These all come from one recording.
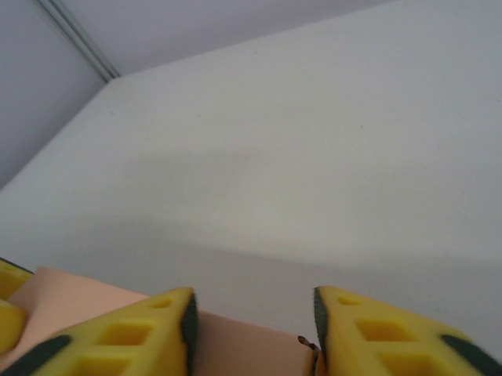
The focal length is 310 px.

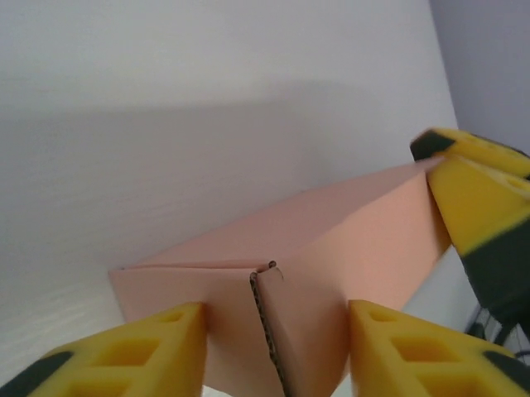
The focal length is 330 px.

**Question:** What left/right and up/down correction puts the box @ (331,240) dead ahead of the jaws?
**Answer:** 0.018 m to the right and 0.019 m up

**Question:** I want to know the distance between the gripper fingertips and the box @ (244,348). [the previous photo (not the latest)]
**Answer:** 0.013 m

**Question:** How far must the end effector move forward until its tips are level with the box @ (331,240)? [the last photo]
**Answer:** 0.012 m

